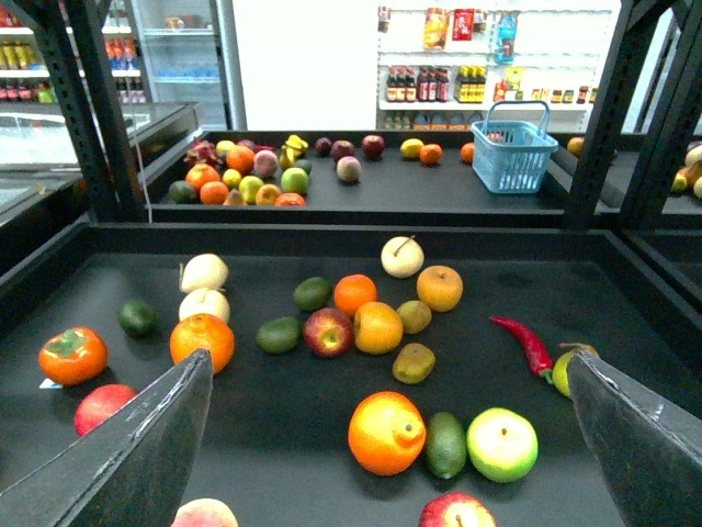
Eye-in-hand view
gripper opening for the red apple at [329, 333] = 3.1 in
lens-to-red chili at [524, 339] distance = 28.7 in
range the persimmon at [72, 354] to the red chili at [524, 339] = 27.8 in
